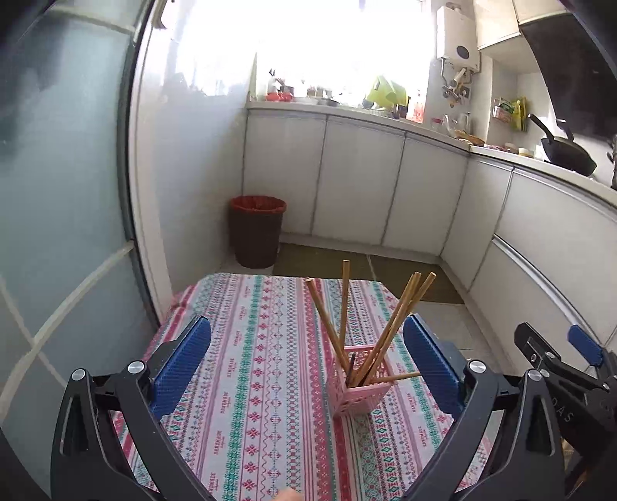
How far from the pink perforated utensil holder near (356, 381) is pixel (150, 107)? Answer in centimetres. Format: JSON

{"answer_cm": 53.1}

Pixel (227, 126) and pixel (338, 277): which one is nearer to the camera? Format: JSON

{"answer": "pixel (227, 126)"}

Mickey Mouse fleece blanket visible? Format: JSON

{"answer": false}

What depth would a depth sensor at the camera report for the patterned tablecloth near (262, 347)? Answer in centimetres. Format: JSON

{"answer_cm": 40.8}

